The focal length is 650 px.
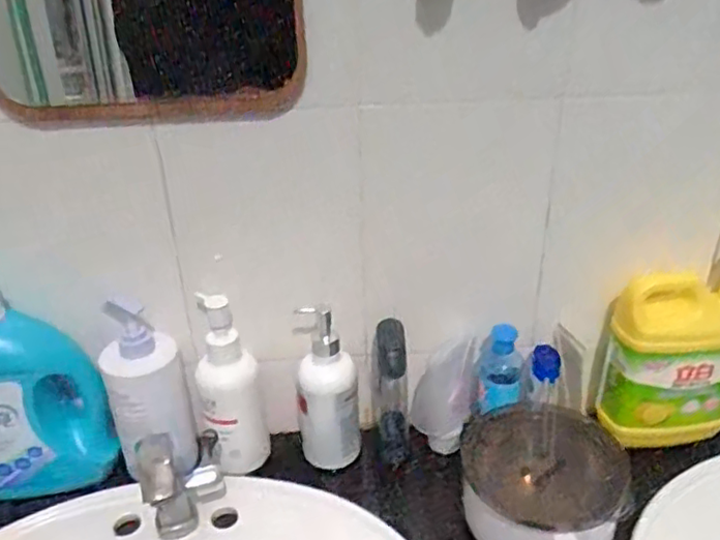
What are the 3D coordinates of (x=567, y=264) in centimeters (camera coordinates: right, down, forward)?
(23.4, -0.6, 73.7)

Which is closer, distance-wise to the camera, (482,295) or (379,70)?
(379,70)

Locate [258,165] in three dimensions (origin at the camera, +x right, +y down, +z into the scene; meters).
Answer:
(-0.110, -0.113, 0.704)

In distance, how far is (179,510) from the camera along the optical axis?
2.153ft

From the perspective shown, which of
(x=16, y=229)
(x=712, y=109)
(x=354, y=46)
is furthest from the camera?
(x=16, y=229)

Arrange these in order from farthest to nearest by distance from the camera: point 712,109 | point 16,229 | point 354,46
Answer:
point 16,229 > point 712,109 > point 354,46

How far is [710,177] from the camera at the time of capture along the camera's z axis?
675mm

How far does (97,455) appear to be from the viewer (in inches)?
28.46

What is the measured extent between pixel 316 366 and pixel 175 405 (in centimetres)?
15.8

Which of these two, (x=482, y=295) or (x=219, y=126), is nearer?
(x=219, y=126)

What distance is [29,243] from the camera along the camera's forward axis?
786mm

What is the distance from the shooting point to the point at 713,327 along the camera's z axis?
0.687 metres

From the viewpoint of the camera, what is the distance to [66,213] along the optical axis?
29.52 inches

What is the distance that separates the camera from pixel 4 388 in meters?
0.664

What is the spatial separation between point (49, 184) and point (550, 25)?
53.5cm

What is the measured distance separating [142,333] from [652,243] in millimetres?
556

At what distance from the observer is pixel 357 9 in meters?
0.559

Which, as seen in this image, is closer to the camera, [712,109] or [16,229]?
[712,109]

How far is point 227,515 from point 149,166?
1.251 feet

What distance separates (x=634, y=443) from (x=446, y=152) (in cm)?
40.1

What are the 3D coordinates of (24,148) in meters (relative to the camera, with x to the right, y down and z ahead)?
(-0.332, -0.120, 0.646)

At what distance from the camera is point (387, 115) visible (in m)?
0.636

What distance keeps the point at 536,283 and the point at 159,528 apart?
1.572ft
